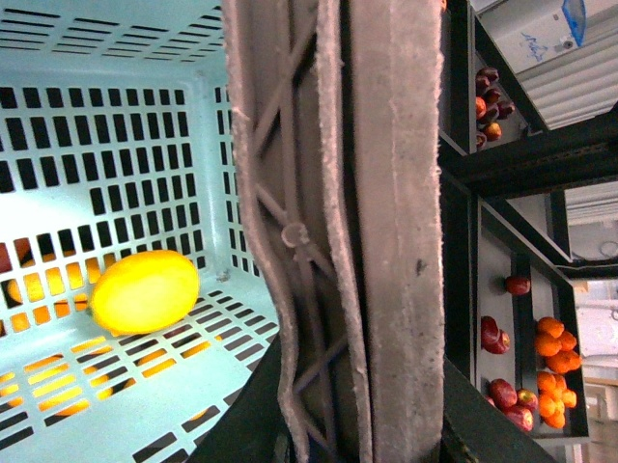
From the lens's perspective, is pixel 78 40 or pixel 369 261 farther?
pixel 78 40

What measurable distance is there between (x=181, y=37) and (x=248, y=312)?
216mm

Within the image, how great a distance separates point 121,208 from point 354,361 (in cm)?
30.1

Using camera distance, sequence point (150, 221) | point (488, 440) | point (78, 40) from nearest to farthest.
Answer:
point (488, 440), point (78, 40), point (150, 221)

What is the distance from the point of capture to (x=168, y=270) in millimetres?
309

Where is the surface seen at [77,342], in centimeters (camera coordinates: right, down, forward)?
(-18.2, 8.4, 30.2)

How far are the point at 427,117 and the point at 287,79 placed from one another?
2.6 cm

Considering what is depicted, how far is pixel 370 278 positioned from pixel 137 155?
30.4 cm

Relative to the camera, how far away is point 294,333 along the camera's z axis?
74 mm

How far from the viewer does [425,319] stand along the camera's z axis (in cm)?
6.9

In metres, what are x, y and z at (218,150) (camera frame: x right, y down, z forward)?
(-0.081, -0.078, 0.348)

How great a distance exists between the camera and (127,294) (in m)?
0.291

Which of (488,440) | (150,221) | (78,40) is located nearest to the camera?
(488,440)

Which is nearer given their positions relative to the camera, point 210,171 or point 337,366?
point 337,366

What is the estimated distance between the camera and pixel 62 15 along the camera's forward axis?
19.7cm

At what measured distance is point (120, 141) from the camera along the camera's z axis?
1.016 ft

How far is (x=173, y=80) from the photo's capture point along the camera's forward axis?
32.1 cm

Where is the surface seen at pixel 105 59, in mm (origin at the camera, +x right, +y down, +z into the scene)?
(-145, -127, 273)

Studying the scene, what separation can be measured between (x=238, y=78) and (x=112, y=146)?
10.81 inches

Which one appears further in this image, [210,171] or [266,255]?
[210,171]

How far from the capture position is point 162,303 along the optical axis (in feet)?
0.999

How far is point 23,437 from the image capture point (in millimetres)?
226

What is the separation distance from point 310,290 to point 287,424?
0.025 meters
